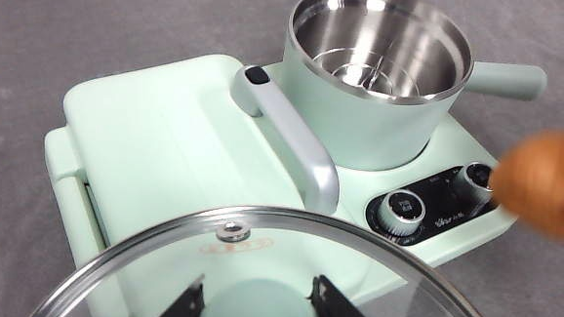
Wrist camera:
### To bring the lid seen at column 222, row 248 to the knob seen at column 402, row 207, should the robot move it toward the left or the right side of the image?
right

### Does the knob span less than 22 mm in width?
no

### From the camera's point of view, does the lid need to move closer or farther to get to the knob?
farther

